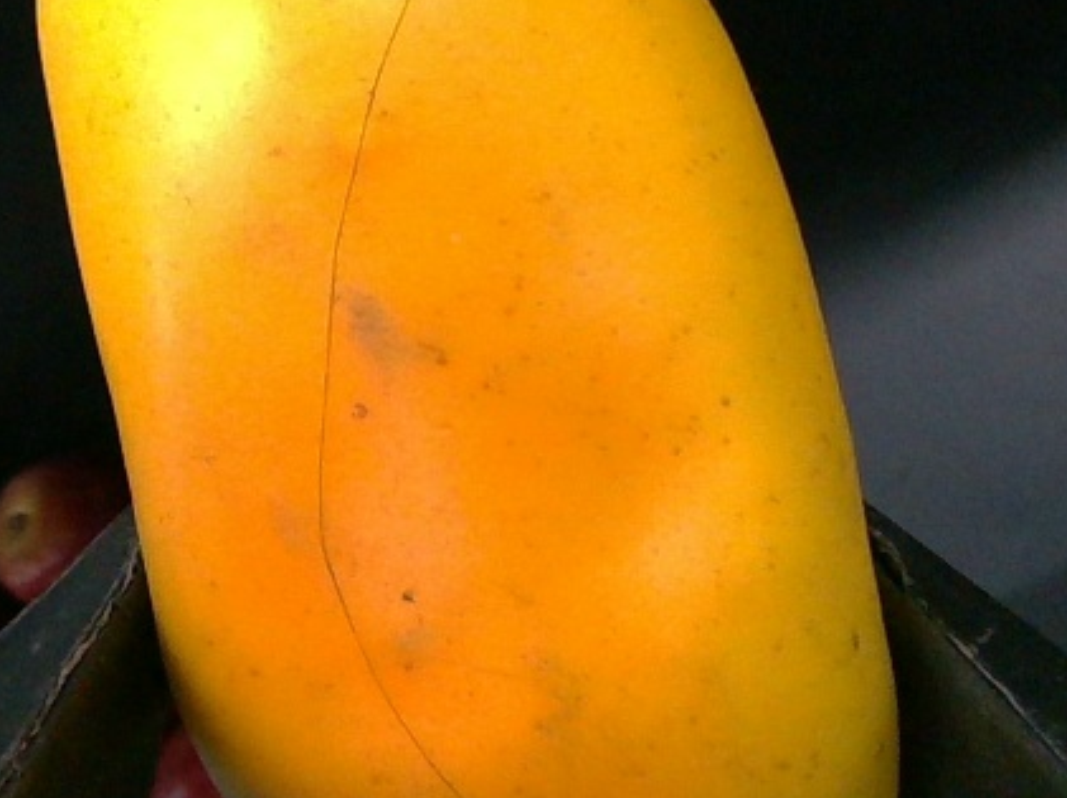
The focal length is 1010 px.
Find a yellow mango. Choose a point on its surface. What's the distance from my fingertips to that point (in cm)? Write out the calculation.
Where the fingertips would meet: at (506, 533), depth ≈ 10.0 cm
Yellow mango: at (477, 269), depth ≈ 6.9 cm
Ahead = object depth - fingertip depth = 6.9 - 10.0 = -3.1 cm
Right of the fingertips ≈ -0.4 cm
Down from the fingertips ≈ -2.5 cm
Distance = sqrt(ahead^2 + right^2 + down^2) = sqrt((-3.1)^2 + (-0.4)^2 + (-2.5)^2) = 4.0 cm
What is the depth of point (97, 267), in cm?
7.6
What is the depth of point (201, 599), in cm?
7.4
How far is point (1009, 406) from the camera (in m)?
0.369
